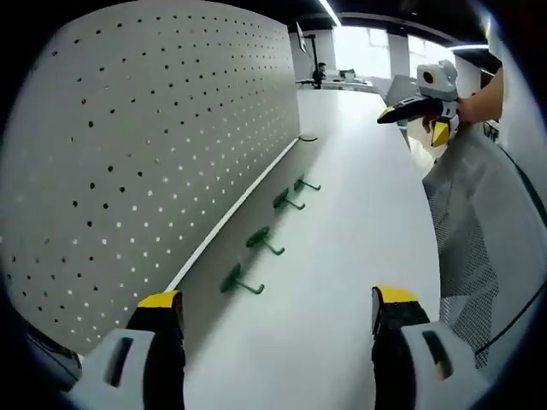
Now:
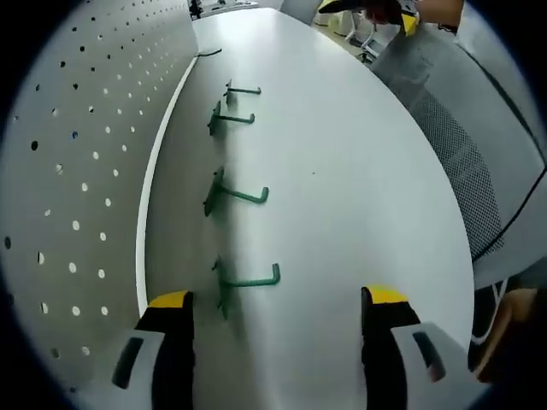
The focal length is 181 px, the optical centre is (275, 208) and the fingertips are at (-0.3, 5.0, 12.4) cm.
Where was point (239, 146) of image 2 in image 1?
[285, 221]
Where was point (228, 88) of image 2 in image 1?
[299, 179]
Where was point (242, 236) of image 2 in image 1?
[257, 264]
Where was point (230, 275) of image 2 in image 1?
[238, 277]
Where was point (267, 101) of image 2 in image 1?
[324, 196]
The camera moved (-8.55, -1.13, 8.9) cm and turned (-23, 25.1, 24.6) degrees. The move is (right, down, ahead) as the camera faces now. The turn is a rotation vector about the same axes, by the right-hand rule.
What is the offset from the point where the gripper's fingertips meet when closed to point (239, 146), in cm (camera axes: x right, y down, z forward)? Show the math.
Match in image 1: (285, 221)
Lens distortion: small
With the camera's turn undone = (285, 221) rotated by (23, -25.1, -24.6) degrees = (190, 158)
Disparity in x = 190 − 239 = -49 px
Pixels from centre = 190 − 275 = -85 px
Depth = (focal length × move right − pixels from centre × move ahead) / disparity = (181 × (-8.55) − (-85) × 8.9) / (-49) = (-1547.55 − (-756.5)) / (-49) = -791.05 / (-49) = 16.1 cm
Right of the camera ≈ -3.4 cm
Down from the camera ≈ -5.9 cm
Offset = (right, down, depth) − fingertips = (-3.4, -5.9, 16.1) − (-0.3, 5.0, 12.4) = (-3.1, -10.9, 3.7) cm
Between the fingers? no
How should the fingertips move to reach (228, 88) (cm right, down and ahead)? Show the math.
Match in image 1: (299, 179)
Lens distortion: too large to triangulate
Estimated depth ≈ 19.8 cm
Right of the camera ≈ -6.3 cm
Down from the camera ≈ -16.2 cm
Offset = (right, down, depth) − fingertips = (-6.3, -16.2, 19.8) − (-0.3, 5.0, 12.4) = (-6.0, -21.2, 7.4) cm
Between the fingers? no
